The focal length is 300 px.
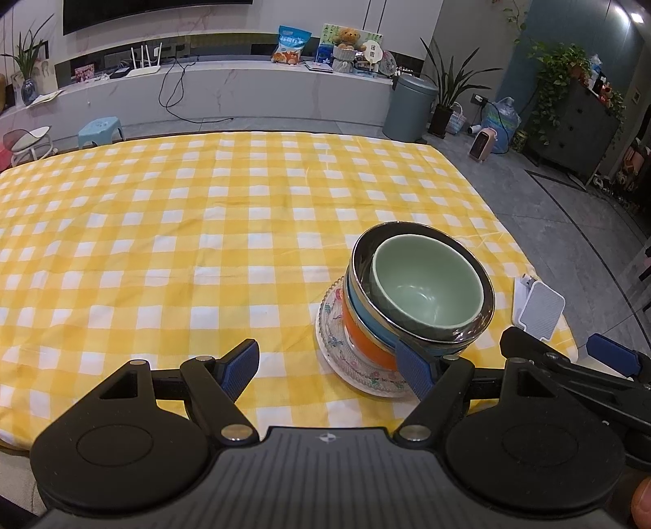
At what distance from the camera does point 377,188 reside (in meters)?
0.50

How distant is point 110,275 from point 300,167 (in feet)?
1.15

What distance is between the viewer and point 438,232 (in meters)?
0.27

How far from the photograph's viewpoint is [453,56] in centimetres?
158.6

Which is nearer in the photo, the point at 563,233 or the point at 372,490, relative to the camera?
the point at 372,490

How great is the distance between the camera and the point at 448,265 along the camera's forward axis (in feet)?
0.83

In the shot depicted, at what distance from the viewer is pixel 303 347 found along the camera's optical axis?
0.961 feet

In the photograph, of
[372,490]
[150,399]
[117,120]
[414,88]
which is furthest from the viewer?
[414,88]

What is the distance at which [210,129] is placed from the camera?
4.571 feet

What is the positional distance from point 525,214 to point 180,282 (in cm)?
175.0

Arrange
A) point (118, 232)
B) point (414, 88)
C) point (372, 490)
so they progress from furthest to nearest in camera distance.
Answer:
point (414, 88) → point (118, 232) → point (372, 490)

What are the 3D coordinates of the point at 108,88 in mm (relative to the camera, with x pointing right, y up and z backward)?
(-1209, 1014, -1123)

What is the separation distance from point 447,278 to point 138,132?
5.677 ft

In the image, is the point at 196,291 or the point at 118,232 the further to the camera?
the point at 118,232

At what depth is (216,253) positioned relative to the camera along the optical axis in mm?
349

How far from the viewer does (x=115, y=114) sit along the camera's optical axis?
4.099 ft

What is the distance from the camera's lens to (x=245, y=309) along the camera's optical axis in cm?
30.9

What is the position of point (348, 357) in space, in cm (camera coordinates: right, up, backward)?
(2.0, -7.8, -27.1)

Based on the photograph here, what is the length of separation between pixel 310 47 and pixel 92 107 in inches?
53.49

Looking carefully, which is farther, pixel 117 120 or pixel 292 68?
pixel 292 68

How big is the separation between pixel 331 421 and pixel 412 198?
1.287ft

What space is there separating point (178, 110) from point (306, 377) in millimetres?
1695

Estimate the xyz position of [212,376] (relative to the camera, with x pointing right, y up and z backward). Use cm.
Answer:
(-3.9, -3.5, -9.4)
